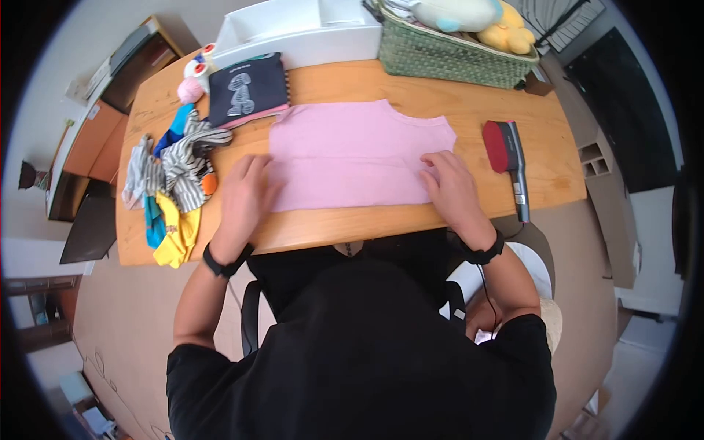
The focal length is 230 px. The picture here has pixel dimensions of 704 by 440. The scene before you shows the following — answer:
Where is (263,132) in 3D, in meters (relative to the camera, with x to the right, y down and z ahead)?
(-0.179, -0.193, 0.437)

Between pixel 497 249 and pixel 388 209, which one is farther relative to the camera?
pixel 388 209

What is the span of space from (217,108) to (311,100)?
20.7 centimetres

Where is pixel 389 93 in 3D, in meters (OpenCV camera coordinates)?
(0.096, -0.289, 0.445)

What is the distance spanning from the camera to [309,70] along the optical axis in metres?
0.435

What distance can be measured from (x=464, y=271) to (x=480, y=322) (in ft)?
0.739

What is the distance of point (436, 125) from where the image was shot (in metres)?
0.422

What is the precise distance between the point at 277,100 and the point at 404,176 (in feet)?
0.966

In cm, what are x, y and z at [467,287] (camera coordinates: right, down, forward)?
(47.5, 25.7, 77.1)

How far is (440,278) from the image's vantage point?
21.34 inches

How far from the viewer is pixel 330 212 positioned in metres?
0.424

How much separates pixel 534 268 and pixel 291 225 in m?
1.117

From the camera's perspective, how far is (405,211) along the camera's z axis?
1.425ft

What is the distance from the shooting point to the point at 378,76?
441 mm

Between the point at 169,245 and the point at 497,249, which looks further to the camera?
the point at 169,245

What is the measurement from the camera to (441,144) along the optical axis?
1.401 feet

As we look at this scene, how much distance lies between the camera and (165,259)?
1.258 ft

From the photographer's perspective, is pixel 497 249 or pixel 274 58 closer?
pixel 497 249

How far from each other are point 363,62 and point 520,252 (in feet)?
3.336

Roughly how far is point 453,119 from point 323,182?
33.5cm

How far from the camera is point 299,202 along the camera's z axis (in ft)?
1.371
